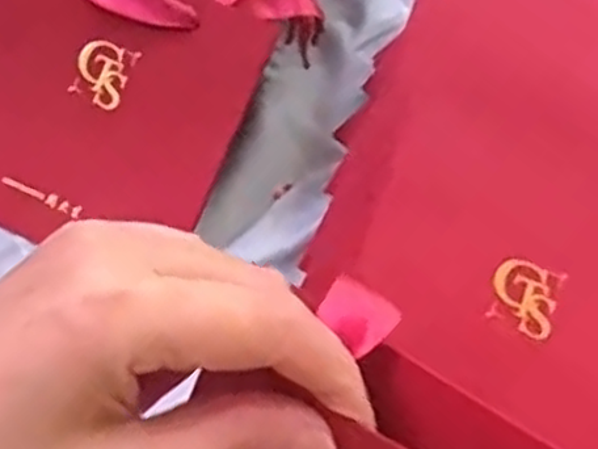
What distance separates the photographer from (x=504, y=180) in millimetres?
408

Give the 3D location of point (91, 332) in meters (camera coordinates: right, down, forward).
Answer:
(-0.046, 0.024, 0.179)

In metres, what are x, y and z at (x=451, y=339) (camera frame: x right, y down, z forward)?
(0.061, 0.047, 0.371)

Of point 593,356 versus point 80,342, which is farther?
point 593,356

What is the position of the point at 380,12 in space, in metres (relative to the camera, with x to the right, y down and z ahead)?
(0.051, -0.139, 0.556)

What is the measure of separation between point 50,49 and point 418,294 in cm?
20.5

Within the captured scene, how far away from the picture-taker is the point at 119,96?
391 mm

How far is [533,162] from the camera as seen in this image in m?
0.42

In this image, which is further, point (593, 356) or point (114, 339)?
point (593, 356)

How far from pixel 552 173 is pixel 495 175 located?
2.9 centimetres

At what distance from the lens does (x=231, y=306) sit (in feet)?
0.62

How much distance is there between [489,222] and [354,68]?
163 mm

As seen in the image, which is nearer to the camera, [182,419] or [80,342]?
[80,342]

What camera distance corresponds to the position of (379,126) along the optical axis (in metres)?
0.43

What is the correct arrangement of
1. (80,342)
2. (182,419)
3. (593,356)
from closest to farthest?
(80,342) < (182,419) < (593,356)

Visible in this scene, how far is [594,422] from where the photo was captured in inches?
14.50

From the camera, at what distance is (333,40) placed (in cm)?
53.2

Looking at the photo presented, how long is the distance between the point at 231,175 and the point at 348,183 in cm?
5.9

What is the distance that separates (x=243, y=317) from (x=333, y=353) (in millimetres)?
25

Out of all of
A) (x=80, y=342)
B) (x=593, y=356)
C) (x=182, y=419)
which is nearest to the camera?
(x=80, y=342)

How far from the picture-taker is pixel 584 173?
42.3 centimetres

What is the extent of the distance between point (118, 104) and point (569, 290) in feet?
0.71

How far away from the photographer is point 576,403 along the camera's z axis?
370mm
